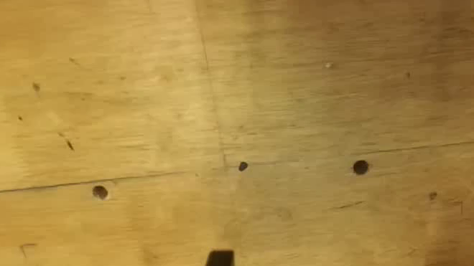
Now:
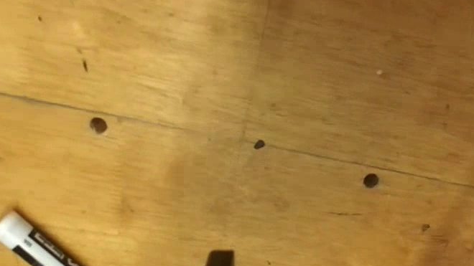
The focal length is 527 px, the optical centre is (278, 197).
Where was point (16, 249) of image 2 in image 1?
out of view
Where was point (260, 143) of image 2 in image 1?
[243, 165]
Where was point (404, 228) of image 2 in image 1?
[412, 202]
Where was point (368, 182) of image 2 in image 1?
[358, 169]
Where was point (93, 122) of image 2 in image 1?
[95, 190]
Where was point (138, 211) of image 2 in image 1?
[161, 255]
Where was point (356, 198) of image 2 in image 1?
[353, 187]
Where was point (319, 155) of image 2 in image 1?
[301, 158]
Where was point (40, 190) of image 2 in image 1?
[74, 261]
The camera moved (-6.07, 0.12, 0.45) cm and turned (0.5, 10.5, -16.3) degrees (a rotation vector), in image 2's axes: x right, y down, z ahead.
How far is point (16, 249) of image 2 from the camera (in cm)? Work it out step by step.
Match in image 1: out of view, so can't triangulate
Depth ≈ 30.9 cm
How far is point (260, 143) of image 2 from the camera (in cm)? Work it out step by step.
Match in image 1: (243, 165)
Lens distortion: small
Without the rotation = (243, 165) rotated by (-0.5, -10.5, 16.3) degrees = (155, 146)
Shift in x = 155 − 260 = -105 px
Pixels from centre = 155 − 278 = -123 px
Depth = (focal length × move right − pixels from centre × move ahead) / shift = (527 × (-6.07) − (-123) × 0.45) / (-105) = (-3198.89 − (-55.35)) / (-105) = -3143.54 / (-105) = 29.9 cm
